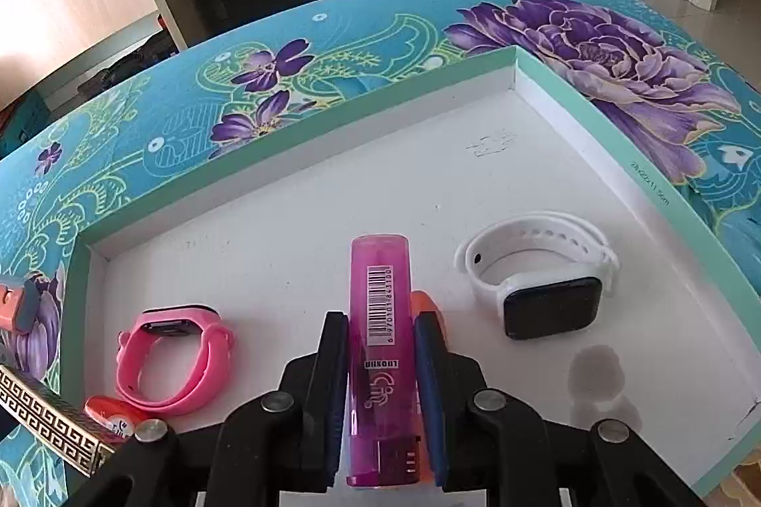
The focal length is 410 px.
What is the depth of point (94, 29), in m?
1.068
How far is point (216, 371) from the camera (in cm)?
15.4
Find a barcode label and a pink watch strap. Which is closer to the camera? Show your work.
Barcode label: at (379, 277), depth ≈ 12.7 cm
Pink watch strap: at (209, 376), depth ≈ 15.1 cm
Depths: 12.7 < 15.1
Closer: barcode label
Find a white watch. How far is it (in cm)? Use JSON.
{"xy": [553, 301], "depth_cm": 12.9}
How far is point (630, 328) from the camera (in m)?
0.140
